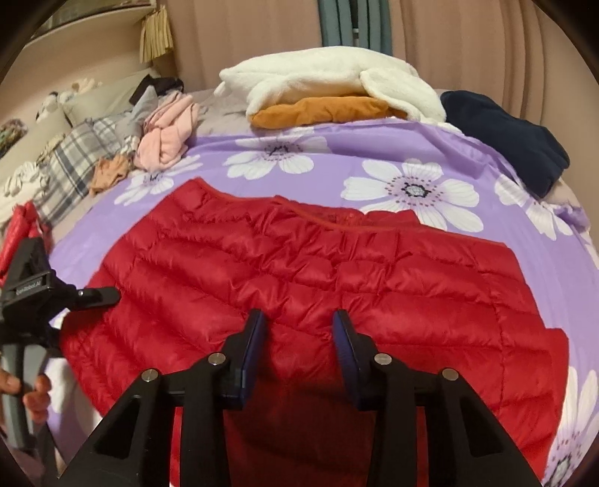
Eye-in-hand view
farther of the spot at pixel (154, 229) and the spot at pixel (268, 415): The spot at pixel (154, 229).
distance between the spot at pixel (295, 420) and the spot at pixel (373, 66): 612 mm.
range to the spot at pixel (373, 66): 374 mm.
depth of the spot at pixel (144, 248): 190 mm.
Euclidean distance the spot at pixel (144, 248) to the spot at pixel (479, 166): 557 mm.
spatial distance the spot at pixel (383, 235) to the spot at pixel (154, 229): 216 mm.
